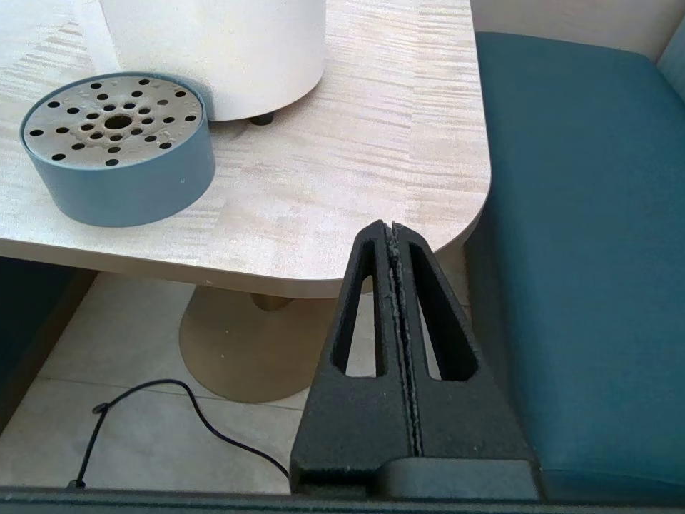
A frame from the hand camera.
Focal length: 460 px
the spot at (308, 235) depth from viewpoint - 32.0 cm.
distance between the spot at (308, 235) and the spot at (270, 434) - 74.1 cm.
3D dist the spot at (500, 170) to the spot at (628, 119) - 38.7 cm.
